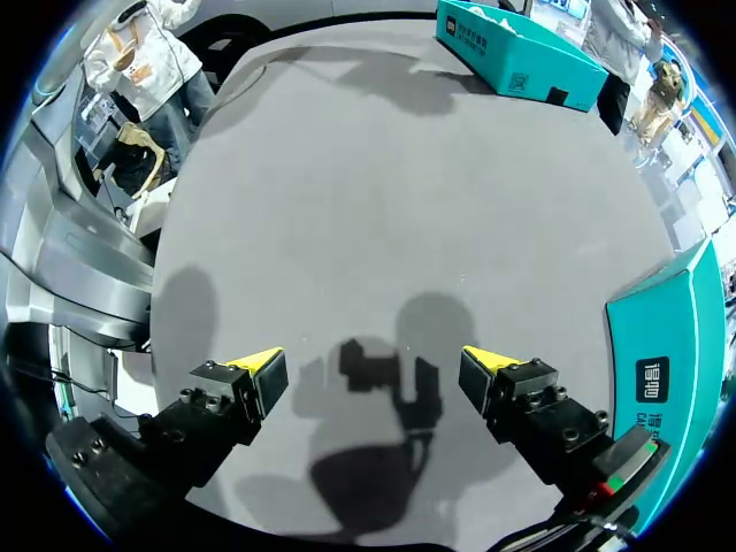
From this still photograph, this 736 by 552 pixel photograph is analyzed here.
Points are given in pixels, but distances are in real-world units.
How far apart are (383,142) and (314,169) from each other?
0.10 m

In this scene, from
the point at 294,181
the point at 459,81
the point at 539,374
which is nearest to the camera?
the point at 539,374

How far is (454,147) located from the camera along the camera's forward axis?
288 millimetres

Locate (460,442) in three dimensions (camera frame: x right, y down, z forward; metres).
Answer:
(0.083, 0.170, 0.176)

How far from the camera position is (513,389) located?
62mm

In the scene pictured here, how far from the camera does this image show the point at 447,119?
1.018 feet

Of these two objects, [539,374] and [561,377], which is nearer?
[539,374]

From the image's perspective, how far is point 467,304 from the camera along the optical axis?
0.728 ft

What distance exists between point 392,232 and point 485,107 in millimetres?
299

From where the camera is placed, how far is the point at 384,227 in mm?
255

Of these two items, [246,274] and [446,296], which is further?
[246,274]

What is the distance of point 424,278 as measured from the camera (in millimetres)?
234

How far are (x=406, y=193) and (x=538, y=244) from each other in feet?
0.55

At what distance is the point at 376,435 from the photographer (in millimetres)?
186

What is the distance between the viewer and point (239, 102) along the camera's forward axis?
15.12 inches

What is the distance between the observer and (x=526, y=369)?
0.07 metres

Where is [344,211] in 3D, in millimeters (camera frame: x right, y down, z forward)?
(-32, -59, 265)

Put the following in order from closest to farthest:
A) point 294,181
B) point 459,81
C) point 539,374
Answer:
1. point 539,374
2. point 294,181
3. point 459,81

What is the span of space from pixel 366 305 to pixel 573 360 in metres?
0.24

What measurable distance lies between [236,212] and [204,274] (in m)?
0.09

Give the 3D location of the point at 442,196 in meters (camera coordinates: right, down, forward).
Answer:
(0.078, -0.078, 0.263)

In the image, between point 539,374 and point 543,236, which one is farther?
point 543,236

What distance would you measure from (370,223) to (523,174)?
222 millimetres
